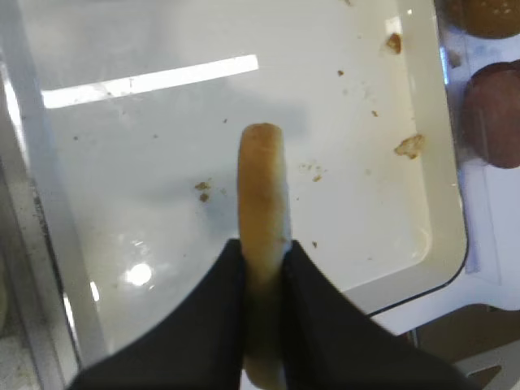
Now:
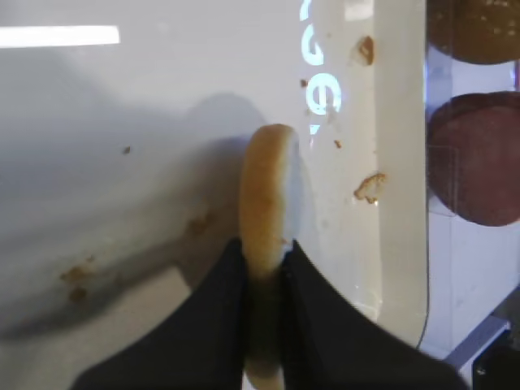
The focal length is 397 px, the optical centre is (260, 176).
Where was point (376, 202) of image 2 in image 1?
[417, 157]
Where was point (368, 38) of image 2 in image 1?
[394, 34]
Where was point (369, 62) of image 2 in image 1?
[397, 52]
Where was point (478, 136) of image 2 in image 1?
[493, 96]
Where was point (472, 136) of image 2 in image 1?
[489, 97]
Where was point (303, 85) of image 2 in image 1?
[340, 74]
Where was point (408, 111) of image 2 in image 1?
[432, 84]
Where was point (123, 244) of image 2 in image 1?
[226, 172]
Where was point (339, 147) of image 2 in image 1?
[376, 116]
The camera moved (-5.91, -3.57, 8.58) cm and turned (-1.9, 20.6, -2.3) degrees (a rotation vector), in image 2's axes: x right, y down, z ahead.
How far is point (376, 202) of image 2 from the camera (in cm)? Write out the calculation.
In image 1: (417, 157)
Lens distortion: small
Without the rotation = (417, 157) rotated by (1.9, -20.6, 2.3) degrees = (268, 149)
Shift in x = 268 - 376 = -108 px
Pixels from centre = 268 - 260 = 8 px
Depth = (focal length · move right - pixels from centre · move ahead) / shift = (397 · (-5.91) - 8 · 8.58) / (-108) = (-2346.27 - 68.64) / (-108) = -2414.91 / (-108) = 22.4 cm
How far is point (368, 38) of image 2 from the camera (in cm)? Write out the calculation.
In image 1: (394, 34)
Lens distortion: small
Without the rotation = (394, 34) rotated by (1.9, -20.6, 2.3) degrees = (253, 30)
Shift in x = 253 - 368 = -115 px
Pixels from centre = 253 - 260 = -7 px
Depth = (focal length · move right - pixels from centre · move ahead) / shift = (397 · (-5.91) - (-7) · 8.58) / (-115) = (-2346.27 - (-60.06)) / (-115) = -2286.21 / (-115) = 19.9 cm
